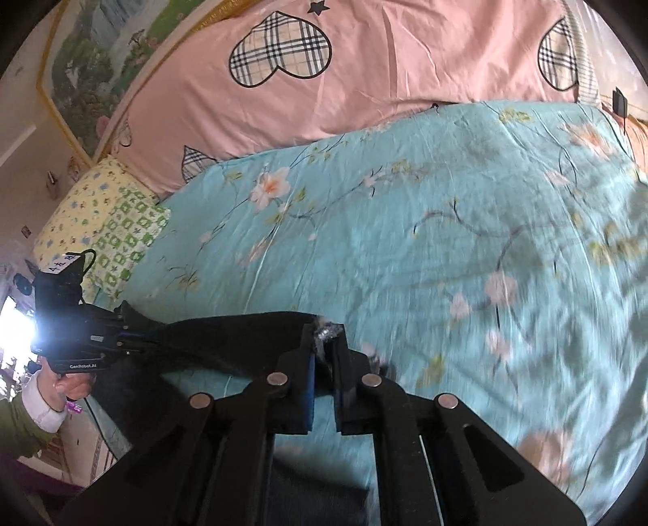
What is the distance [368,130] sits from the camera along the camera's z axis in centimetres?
39.4

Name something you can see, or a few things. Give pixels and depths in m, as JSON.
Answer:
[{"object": "teal floral bedspread", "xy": [405, 227], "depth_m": 0.232}]

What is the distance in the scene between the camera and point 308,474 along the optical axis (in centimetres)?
13.4

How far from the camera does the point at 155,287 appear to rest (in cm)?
45.5

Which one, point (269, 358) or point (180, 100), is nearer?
point (269, 358)

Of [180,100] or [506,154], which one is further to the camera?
[180,100]

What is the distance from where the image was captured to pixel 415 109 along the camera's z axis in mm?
350

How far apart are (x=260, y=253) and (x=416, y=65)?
0.402 metres

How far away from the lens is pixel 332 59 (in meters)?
0.332

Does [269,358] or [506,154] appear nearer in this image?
[269,358]

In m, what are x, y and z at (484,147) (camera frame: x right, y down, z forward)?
(0.207, -0.151, 0.239)

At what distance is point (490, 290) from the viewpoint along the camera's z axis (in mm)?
161

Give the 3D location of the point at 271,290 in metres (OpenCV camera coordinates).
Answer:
(-0.056, 0.027, 0.277)

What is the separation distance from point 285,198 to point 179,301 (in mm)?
252

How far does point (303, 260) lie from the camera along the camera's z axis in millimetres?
280

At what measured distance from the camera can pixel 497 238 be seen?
18.3 centimetres

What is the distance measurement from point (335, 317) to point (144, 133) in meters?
0.722

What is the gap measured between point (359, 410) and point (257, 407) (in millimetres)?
31
